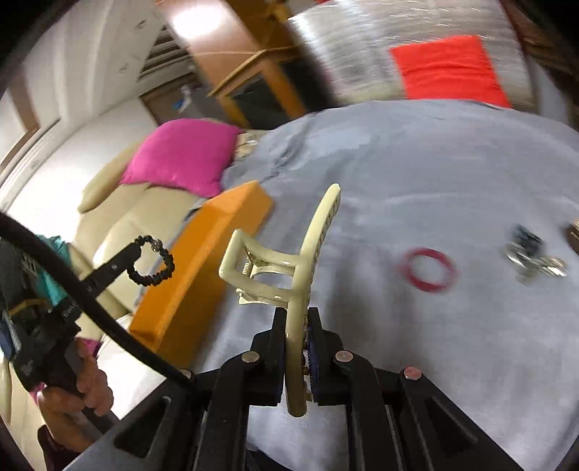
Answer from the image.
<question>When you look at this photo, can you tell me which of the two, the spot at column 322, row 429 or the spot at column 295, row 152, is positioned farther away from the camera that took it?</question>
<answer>the spot at column 295, row 152</answer>
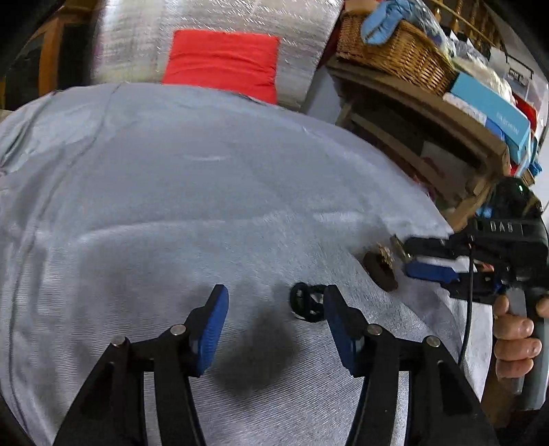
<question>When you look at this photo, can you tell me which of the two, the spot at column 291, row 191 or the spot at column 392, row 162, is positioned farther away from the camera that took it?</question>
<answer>the spot at column 392, row 162</answer>
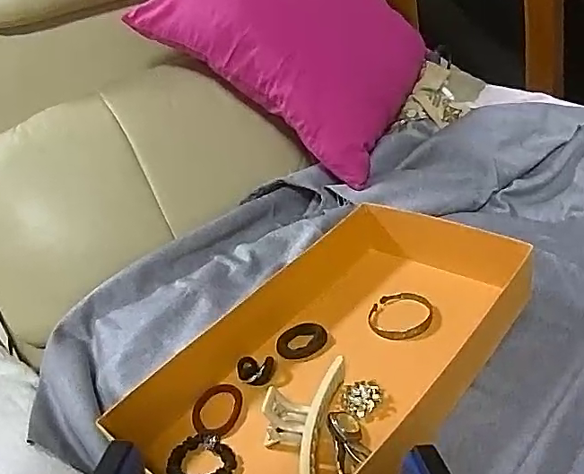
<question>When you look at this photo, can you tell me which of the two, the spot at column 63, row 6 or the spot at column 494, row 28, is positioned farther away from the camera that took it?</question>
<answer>the spot at column 494, row 28</answer>
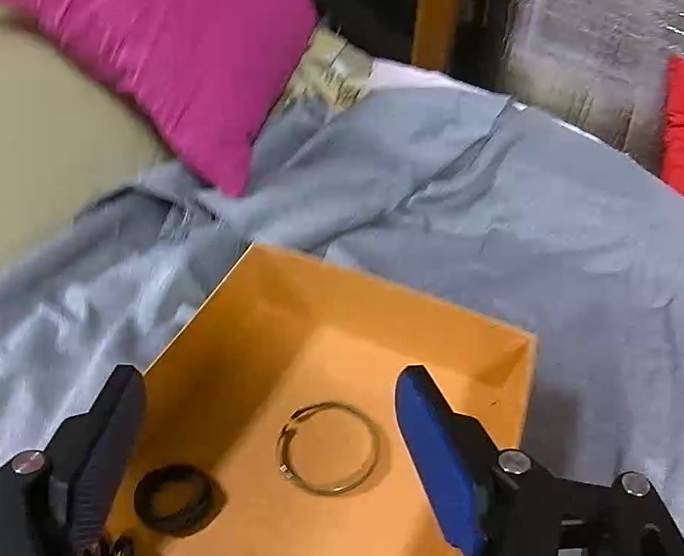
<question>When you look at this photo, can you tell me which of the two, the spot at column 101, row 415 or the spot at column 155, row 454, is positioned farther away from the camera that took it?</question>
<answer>the spot at column 155, row 454</answer>
